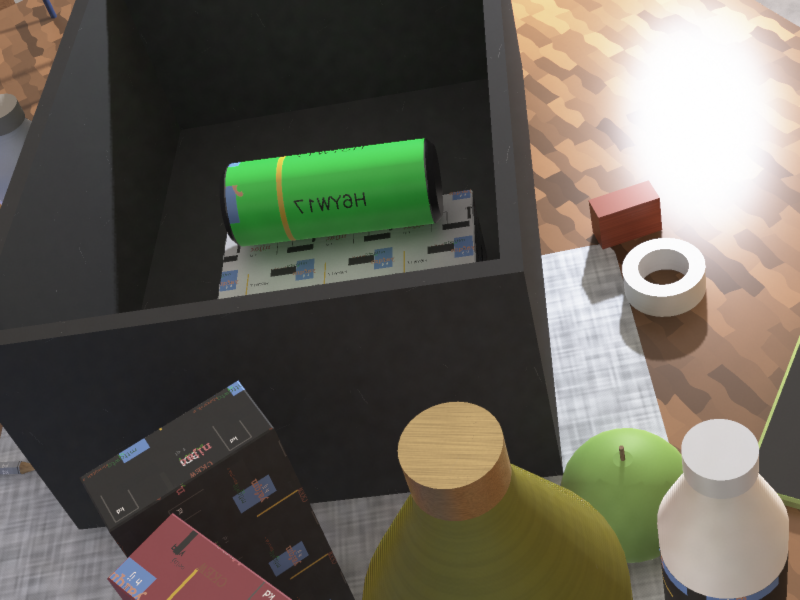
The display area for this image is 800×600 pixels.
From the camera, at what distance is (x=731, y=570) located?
49.3 cm

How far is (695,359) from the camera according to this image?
28.70 inches

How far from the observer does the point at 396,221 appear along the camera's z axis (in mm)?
735

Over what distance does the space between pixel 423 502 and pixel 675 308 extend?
45.1cm

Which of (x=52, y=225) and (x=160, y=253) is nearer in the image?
(x=52, y=225)

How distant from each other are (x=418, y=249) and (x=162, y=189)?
0.283m

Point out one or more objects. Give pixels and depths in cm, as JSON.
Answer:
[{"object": "block", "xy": [625, 214], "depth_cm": 79.1}]

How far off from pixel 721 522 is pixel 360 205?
1.059 ft

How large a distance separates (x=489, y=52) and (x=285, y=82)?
0.307 metres

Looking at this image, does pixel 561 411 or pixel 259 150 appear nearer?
pixel 561 411

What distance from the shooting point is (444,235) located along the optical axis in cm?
74.8

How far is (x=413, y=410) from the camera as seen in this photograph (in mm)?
649

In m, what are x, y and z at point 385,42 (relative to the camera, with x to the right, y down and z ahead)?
(-0.011, -0.202, 0.938)

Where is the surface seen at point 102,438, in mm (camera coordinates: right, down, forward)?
(-167, 78, 671)

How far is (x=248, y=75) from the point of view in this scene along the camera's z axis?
96.2 cm

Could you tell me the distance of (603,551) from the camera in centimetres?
37.5

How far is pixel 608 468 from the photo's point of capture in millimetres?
610

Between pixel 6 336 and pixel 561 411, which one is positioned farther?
pixel 561 411
